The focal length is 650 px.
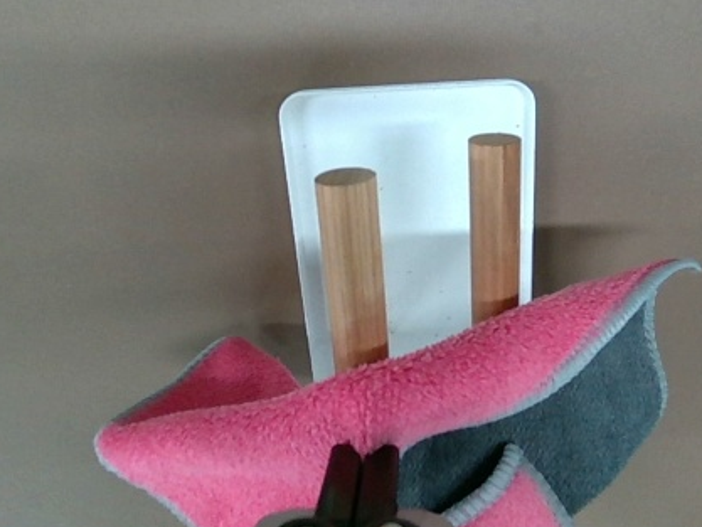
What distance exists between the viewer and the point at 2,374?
338 mm

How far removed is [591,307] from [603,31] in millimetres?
143

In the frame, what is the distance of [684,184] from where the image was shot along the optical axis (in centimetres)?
27.9

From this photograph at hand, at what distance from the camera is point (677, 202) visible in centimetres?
28.3

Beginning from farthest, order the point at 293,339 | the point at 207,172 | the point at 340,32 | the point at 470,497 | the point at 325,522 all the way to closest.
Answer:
1. the point at 293,339
2. the point at 207,172
3. the point at 340,32
4. the point at 470,497
5. the point at 325,522

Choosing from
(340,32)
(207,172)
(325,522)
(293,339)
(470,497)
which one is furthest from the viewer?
(293,339)

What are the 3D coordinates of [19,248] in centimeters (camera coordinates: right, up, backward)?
(-15.0, 0.7, -30.8)

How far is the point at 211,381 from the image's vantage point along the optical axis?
10.13 inches

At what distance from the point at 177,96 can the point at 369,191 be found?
15.2cm

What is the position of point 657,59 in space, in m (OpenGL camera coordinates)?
(0.127, 0.085, -0.257)

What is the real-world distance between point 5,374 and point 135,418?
151 millimetres

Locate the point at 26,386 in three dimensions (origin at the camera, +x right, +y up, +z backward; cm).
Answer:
(-16.1, -6.1, -34.0)

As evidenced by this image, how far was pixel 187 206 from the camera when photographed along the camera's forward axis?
11.59 inches

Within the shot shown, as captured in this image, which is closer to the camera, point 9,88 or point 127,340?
point 9,88

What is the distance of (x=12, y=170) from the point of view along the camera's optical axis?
0.292 m

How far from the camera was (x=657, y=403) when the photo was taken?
21.6 centimetres

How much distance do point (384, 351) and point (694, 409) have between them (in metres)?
0.237

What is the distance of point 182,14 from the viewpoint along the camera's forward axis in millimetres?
260

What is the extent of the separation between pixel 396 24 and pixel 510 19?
46 mm

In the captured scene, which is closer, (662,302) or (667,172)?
(667,172)

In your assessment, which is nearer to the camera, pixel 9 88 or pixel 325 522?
pixel 325 522

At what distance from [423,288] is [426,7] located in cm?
12.4

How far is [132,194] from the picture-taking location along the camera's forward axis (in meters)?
0.294
